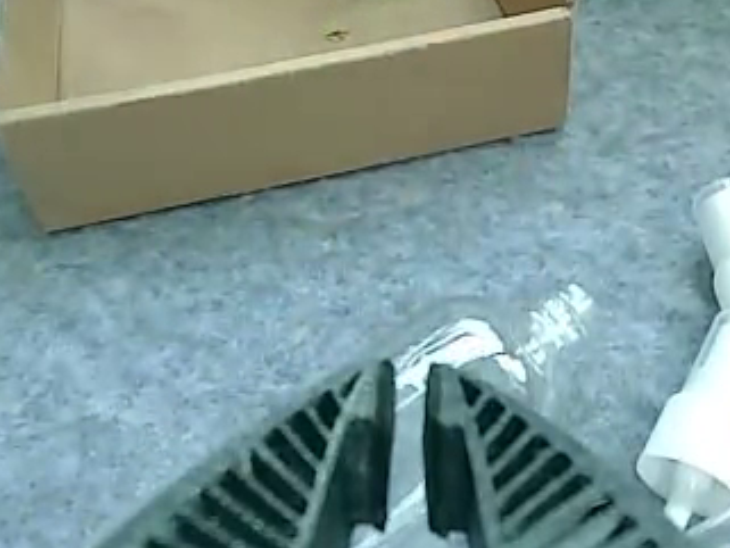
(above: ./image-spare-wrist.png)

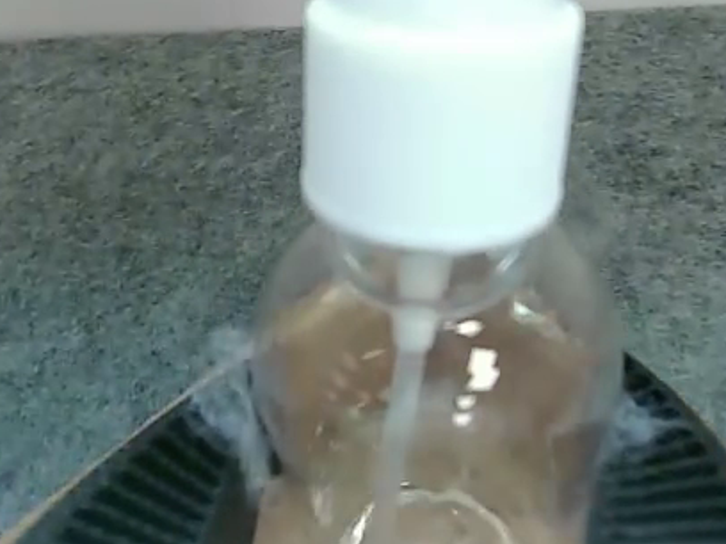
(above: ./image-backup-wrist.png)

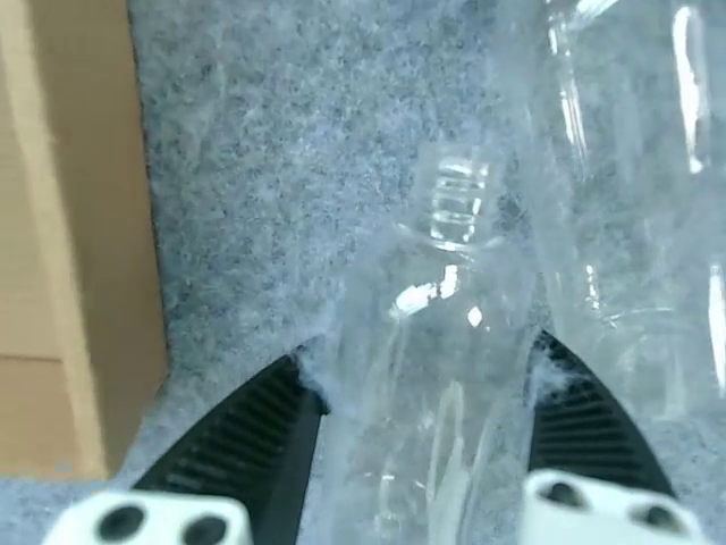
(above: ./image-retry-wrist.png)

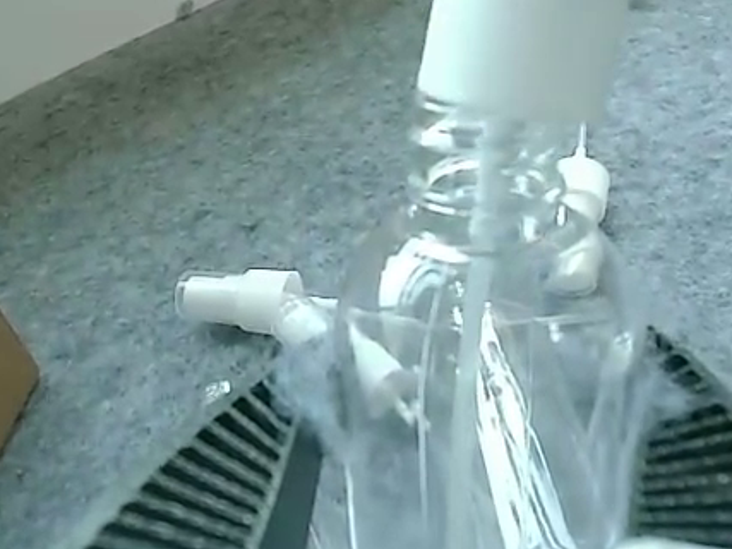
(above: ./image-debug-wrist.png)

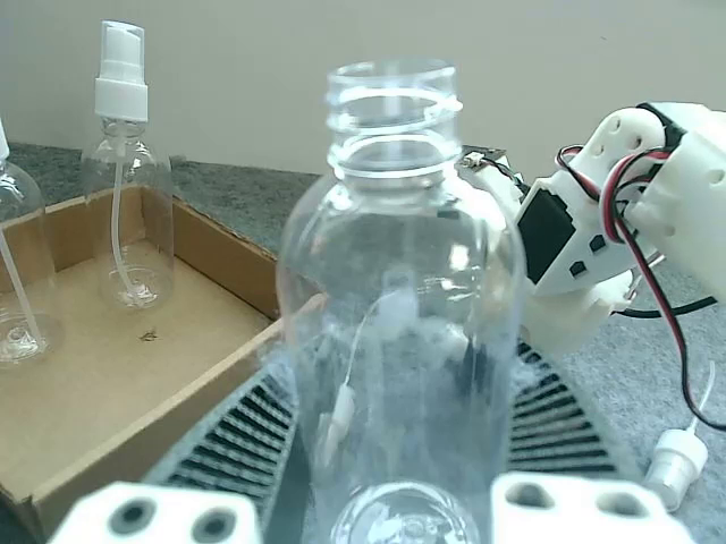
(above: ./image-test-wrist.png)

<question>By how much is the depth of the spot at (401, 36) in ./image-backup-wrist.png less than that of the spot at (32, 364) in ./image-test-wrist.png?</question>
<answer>7.2 inches</answer>
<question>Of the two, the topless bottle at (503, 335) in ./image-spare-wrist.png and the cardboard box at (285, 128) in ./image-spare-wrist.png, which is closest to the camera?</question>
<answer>the topless bottle</answer>
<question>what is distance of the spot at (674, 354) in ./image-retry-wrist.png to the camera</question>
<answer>~5.8 inches</answer>
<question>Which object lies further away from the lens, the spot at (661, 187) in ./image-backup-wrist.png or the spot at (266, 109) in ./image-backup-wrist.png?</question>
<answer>the spot at (266, 109) in ./image-backup-wrist.png</answer>
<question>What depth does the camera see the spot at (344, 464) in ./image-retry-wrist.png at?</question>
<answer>~6.5 inches</answer>
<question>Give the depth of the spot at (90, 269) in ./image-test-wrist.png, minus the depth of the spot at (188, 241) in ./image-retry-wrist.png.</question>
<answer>7.0 inches</answer>
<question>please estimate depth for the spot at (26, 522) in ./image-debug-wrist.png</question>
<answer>~9.4 inches</answer>
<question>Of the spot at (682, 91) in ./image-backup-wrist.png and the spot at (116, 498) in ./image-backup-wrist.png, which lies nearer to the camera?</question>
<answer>the spot at (116, 498) in ./image-backup-wrist.png</answer>
